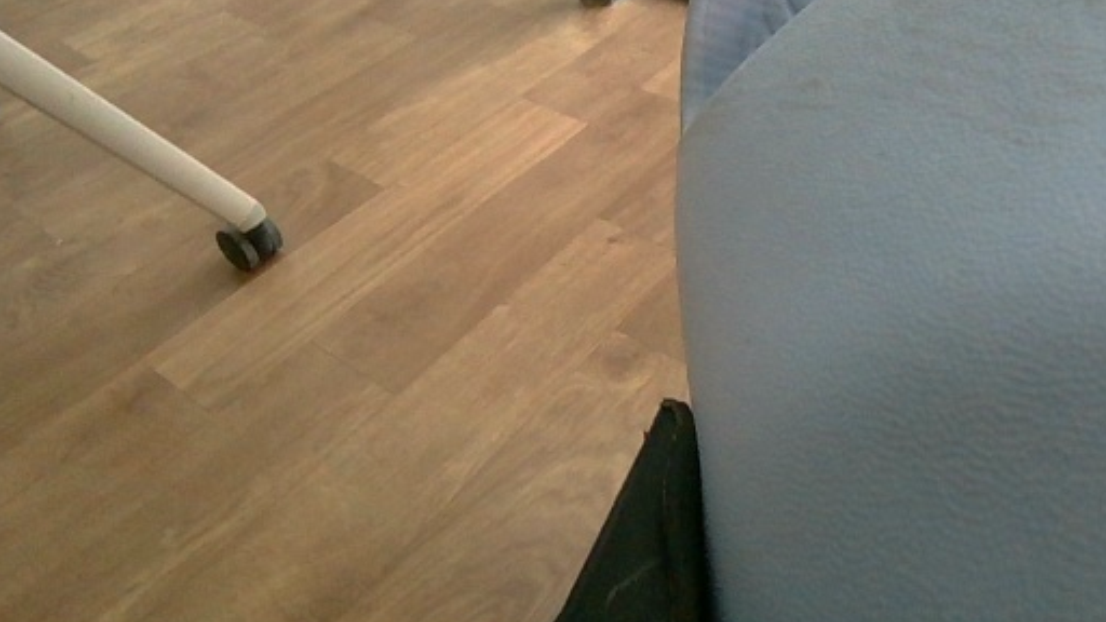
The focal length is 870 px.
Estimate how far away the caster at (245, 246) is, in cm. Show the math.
Actual span ≈ 5.6 cm
Endpoints: (226, 256), (278, 230)
Apparent span = √((278 - 226)² + (256 - 230)²) = 58 px
Depth = focal length · actual span / apparent span = 870 · 5.6 / 58 = 84.0 cm
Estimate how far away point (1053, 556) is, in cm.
6.2
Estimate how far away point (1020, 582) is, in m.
0.063
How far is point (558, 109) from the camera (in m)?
1.077
